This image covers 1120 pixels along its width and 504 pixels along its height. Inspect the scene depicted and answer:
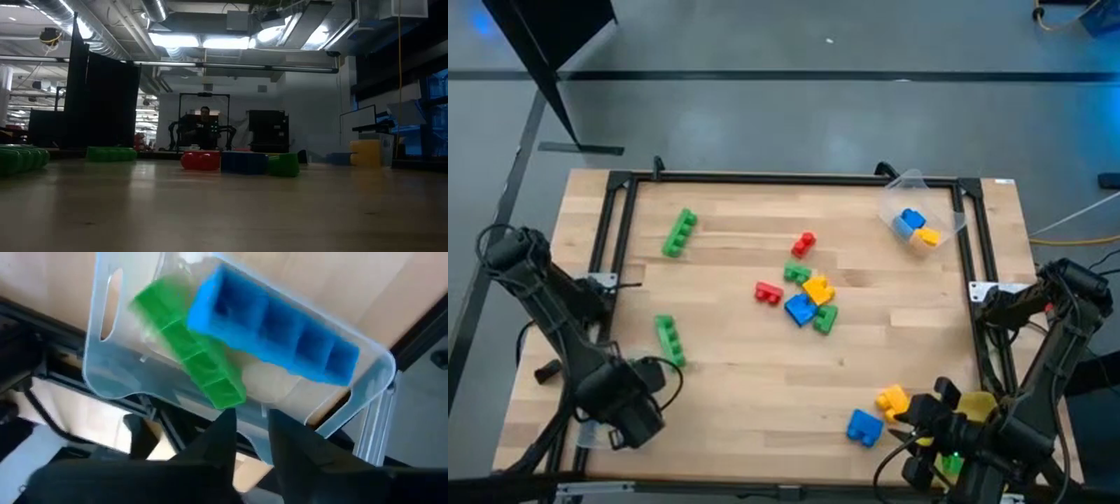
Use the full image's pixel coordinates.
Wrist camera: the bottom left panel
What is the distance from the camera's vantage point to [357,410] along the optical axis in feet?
0.82

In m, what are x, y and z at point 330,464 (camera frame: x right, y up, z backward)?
(0.027, -0.022, -0.057)

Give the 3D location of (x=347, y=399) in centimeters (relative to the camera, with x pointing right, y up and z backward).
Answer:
(14.3, -2.3, -26.6)

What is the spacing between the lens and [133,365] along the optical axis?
0.25m

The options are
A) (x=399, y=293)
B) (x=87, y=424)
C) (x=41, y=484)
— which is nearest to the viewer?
(x=41, y=484)

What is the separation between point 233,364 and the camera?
0.813 feet

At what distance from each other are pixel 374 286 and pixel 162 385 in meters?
0.23

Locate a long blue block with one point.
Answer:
(273, 331)

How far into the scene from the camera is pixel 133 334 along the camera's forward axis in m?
0.24

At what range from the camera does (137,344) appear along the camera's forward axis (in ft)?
0.82

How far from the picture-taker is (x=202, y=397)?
0.27 m

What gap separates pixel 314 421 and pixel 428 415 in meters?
1.12

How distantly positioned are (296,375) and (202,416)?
121 mm

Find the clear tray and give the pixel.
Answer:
[105,363]

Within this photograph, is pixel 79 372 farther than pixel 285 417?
Yes

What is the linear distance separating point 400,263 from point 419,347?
3.37 inches

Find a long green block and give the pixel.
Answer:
(188, 350)

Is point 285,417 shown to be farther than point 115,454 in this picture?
No

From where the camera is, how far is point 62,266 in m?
0.21

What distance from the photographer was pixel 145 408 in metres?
0.28
